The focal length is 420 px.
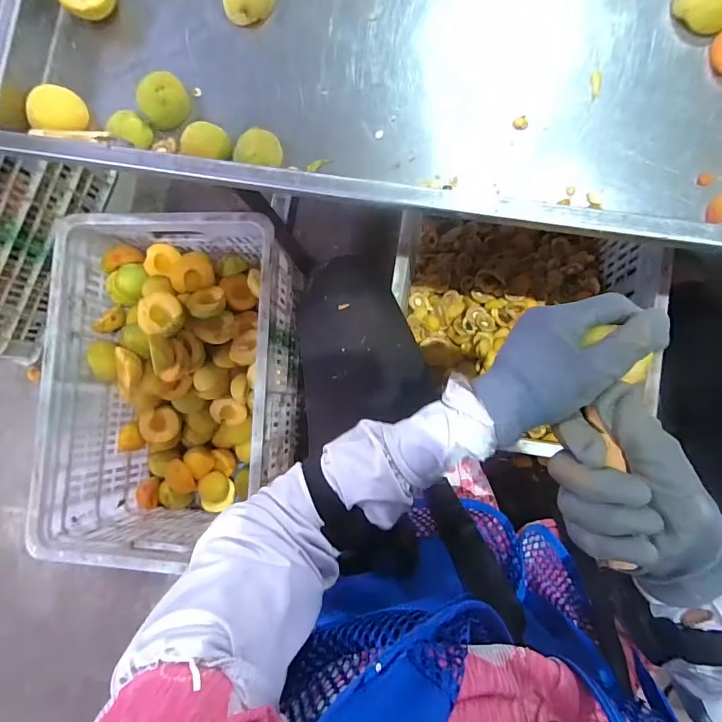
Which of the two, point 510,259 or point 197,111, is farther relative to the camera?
point 510,259

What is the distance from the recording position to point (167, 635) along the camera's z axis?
21.0 centimetres

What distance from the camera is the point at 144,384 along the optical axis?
0.699m

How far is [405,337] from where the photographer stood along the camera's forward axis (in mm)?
509

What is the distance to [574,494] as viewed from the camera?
26.9 centimetres

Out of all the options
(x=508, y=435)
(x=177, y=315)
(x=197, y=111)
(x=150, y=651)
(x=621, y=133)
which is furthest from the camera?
(x=177, y=315)

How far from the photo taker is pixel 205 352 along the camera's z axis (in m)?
0.728

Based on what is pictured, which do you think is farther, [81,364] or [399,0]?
[81,364]

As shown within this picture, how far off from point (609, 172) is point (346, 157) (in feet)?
0.938

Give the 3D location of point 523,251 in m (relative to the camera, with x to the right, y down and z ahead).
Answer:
(0.286, -0.191, 0.742)

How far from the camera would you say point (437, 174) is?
479 millimetres

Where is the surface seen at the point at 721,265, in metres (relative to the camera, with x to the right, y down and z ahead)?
(0.557, -0.146, 0.649)

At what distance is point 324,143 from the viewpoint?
0.487 m

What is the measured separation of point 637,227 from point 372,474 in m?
0.342

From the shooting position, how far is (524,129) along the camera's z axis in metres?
0.465

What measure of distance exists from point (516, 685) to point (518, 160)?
0.474 meters

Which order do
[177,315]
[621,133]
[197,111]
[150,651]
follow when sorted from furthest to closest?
[177,315] > [197,111] > [621,133] > [150,651]

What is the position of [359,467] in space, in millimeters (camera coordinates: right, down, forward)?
(-1, 78, 302)

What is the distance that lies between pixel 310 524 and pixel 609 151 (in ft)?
1.592

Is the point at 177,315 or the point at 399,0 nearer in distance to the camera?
the point at 399,0

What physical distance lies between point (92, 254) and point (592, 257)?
0.848 metres

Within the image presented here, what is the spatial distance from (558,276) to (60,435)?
0.847m

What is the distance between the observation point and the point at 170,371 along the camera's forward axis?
26.08 inches
